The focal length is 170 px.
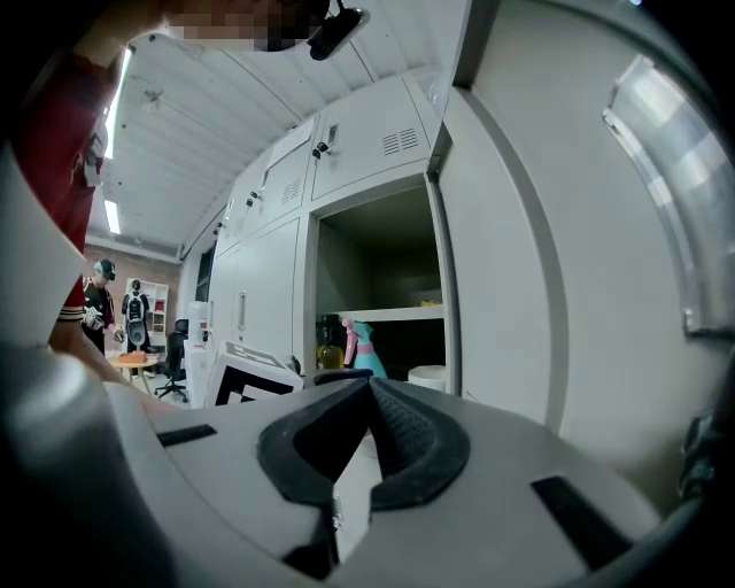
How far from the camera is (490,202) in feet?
0.372

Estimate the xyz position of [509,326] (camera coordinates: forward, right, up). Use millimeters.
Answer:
(107, 102, -26)

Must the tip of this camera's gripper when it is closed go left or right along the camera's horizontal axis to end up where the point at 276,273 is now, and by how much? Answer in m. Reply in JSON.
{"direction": "left", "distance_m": 0.206}

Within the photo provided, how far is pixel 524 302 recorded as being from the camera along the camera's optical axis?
0.088m

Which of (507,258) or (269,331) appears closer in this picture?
(507,258)

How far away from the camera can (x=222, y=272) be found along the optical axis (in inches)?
20.91

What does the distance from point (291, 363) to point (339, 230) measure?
1.285 feet

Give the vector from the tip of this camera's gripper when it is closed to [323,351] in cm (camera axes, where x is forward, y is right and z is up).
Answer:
(19.8, -7.9, -5.9)

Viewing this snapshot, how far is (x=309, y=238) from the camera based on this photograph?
34.0 centimetres

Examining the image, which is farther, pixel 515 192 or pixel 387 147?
pixel 387 147

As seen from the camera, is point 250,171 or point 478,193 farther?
point 250,171

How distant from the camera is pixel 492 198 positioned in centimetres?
11.0

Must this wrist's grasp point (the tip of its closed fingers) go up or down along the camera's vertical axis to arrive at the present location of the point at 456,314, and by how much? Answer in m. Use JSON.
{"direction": "up", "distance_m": 0.024}

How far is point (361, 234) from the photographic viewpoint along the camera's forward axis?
500mm

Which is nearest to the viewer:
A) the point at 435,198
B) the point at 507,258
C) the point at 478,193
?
the point at 507,258

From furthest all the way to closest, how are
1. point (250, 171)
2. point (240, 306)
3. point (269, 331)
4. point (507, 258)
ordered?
point (250, 171)
point (240, 306)
point (269, 331)
point (507, 258)

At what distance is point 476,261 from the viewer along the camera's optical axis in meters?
0.159

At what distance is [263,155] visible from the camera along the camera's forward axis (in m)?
0.565

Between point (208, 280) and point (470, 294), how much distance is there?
3.952 m

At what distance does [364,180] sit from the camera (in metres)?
0.294

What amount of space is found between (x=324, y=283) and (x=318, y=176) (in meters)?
0.255

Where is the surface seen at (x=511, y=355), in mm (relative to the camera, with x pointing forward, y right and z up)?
(102, 103, -47)

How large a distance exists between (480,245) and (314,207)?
0.328m

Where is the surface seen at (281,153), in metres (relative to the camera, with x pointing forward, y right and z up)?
(0.472, -0.307, 0.481)

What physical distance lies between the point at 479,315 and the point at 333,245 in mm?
392

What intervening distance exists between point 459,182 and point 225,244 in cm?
78.3

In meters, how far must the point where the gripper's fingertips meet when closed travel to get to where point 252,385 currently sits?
0.077
